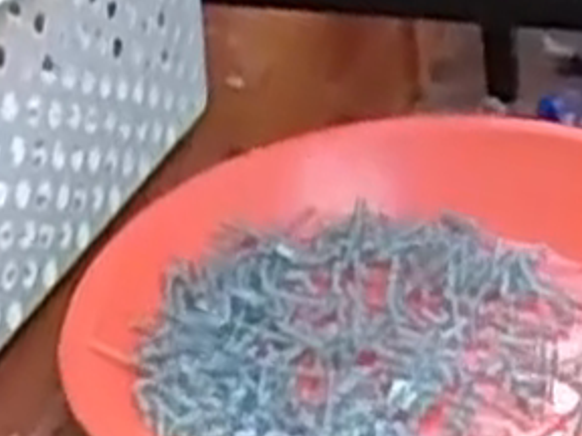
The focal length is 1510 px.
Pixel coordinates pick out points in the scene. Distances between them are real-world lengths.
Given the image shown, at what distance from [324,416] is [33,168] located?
11.8 cm

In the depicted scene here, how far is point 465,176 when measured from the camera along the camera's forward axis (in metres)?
0.49

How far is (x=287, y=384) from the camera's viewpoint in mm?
432

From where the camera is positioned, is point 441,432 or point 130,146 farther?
point 130,146

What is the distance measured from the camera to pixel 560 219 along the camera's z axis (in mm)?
465

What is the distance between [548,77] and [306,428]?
3.403ft

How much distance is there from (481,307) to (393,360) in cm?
3.5

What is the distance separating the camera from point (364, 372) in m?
0.43

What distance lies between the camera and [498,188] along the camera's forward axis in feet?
1.60

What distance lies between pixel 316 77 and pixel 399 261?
1054 mm

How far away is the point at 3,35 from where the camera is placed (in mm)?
436

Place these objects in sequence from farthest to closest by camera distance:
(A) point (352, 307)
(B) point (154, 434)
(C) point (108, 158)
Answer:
(C) point (108, 158)
(A) point (352, 307)
(B) point (154, 434)

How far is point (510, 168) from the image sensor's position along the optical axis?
1.597ft

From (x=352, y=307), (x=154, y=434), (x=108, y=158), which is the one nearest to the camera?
(x=154, y=434)

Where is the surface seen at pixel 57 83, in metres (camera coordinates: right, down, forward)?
(-0.070, -0.041, 0.467)

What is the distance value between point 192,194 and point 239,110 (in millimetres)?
1060

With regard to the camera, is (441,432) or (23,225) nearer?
(441,432)

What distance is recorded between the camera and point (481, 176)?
1.608ft

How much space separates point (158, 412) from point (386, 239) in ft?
0.36

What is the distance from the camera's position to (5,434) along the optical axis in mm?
446

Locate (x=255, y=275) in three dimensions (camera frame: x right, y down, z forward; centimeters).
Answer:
(-1.1, 1.8, 47.0)

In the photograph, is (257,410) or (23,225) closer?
(257,410)

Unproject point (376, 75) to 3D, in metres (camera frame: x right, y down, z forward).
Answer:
(0.086, -0.143, 1.512)
